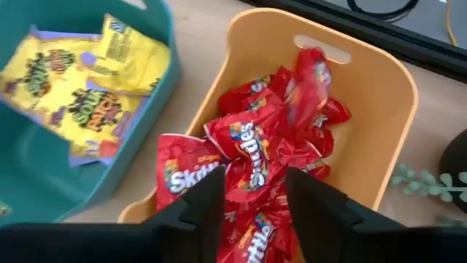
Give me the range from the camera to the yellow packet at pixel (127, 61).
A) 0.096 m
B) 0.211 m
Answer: B)
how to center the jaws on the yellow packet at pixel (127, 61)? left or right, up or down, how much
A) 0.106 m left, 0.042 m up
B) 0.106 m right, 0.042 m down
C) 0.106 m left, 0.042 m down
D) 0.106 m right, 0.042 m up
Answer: A)
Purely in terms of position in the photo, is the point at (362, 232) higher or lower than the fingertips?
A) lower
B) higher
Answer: A)
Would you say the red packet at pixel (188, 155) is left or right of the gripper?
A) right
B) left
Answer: B)
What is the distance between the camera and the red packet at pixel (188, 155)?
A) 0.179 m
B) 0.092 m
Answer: A)
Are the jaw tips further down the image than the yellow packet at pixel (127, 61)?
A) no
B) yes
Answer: B)
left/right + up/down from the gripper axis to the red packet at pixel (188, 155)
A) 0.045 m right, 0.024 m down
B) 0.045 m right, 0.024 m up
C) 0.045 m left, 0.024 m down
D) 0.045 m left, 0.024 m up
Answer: C)
